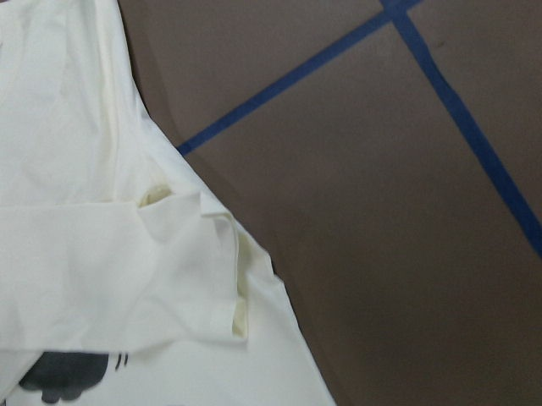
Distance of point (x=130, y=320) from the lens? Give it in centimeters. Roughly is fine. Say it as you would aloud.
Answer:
thirty-one centimetres
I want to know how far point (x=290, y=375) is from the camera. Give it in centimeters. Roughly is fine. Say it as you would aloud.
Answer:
twenty-seven centimetres
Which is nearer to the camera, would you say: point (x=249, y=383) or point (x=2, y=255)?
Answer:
point (x=249, y=383)
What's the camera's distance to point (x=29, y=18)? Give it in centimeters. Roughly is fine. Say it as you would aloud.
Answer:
forty centimetres
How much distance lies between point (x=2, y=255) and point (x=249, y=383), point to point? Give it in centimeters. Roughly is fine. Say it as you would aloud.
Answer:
twenty-eight centimetres
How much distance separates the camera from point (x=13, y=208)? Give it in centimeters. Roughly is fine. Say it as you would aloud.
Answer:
thirty-eight centimetres
